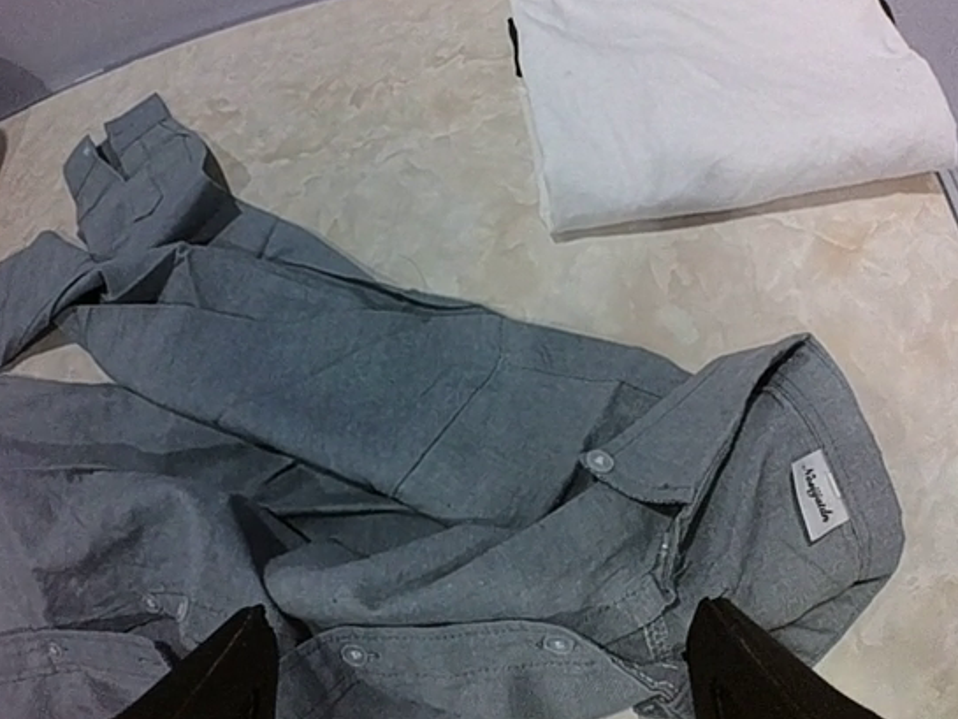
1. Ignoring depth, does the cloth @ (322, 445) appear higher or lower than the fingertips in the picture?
higher
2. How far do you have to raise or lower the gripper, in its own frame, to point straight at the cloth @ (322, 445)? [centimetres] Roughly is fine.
down 7cm
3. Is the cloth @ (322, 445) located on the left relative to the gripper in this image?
yes
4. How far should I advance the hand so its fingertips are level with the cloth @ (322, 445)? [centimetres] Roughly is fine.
15cm
